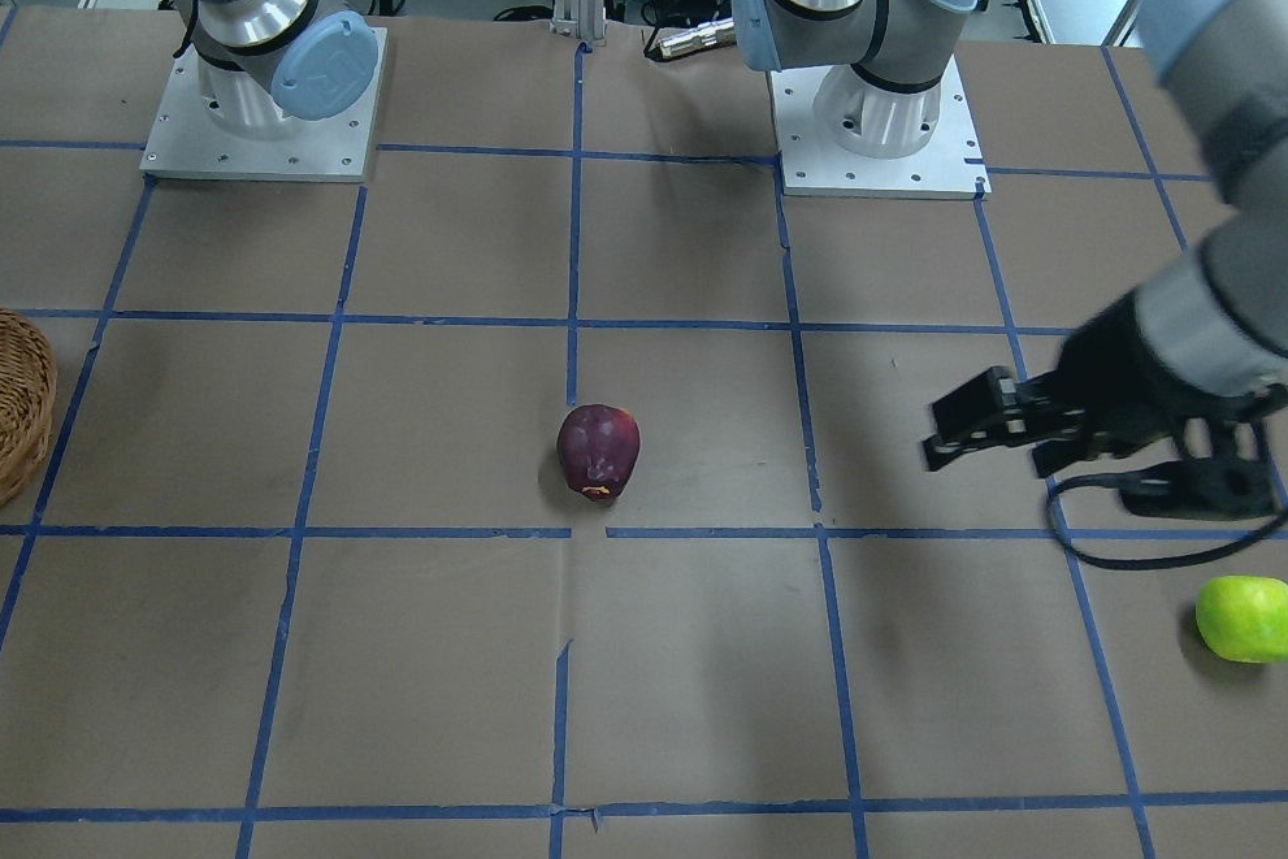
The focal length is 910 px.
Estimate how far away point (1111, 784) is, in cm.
76.6
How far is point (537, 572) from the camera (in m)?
0.832
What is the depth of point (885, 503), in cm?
88.5
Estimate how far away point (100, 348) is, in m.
0.931
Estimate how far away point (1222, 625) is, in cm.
78.6
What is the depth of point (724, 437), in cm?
90.9
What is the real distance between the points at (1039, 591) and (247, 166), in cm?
95.9
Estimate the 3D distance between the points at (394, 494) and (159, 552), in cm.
21.4
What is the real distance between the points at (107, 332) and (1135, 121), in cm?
124.4
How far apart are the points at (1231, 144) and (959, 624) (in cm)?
52.3
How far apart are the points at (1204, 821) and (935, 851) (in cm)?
23.1
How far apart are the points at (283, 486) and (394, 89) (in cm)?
54.5
